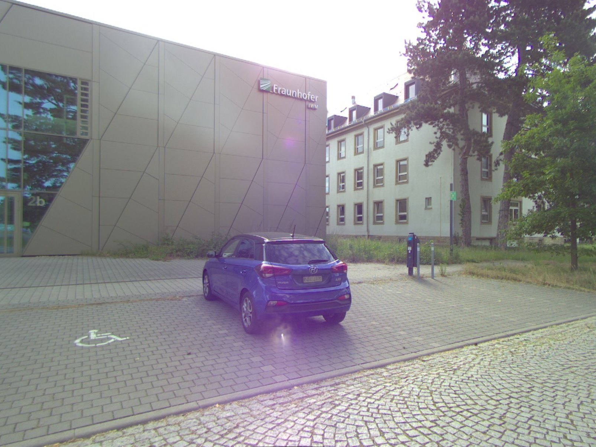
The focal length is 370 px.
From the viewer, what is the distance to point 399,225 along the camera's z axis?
108ft

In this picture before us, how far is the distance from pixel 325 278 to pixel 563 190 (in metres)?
10.8

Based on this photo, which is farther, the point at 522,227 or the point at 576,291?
the point at 522,227

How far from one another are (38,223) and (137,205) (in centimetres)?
387

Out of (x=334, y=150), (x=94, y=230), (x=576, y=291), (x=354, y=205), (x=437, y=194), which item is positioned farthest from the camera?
(x=334, y=150)

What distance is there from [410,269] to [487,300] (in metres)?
4.96

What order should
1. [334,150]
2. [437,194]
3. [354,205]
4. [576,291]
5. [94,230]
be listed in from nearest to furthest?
[576,291] < [94,230] < [437,194] < [354,205] < [334,150]

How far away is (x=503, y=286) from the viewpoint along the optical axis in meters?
10.1

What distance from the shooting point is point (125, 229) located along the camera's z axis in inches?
655

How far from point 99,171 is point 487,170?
2877 cm

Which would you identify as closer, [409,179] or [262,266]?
[262,266]

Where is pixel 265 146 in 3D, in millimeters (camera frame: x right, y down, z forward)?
(-1807, -4082, 20300)

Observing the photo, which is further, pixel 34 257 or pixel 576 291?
pixel 34 257

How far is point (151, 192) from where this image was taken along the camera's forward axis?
677 inches

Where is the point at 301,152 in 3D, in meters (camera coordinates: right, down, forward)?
(0.19, -3.95, 21.46)

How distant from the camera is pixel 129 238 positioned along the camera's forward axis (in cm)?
1671

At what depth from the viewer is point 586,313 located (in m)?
7.24

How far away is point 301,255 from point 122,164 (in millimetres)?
13932

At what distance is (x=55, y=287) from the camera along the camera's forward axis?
8.31 meters

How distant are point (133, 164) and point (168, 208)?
2493 mm

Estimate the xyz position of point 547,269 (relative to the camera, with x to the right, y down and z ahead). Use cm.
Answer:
(815, 144, 1206)

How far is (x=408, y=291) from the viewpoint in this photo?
355 inches

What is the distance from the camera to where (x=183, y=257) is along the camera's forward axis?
14.8 meters
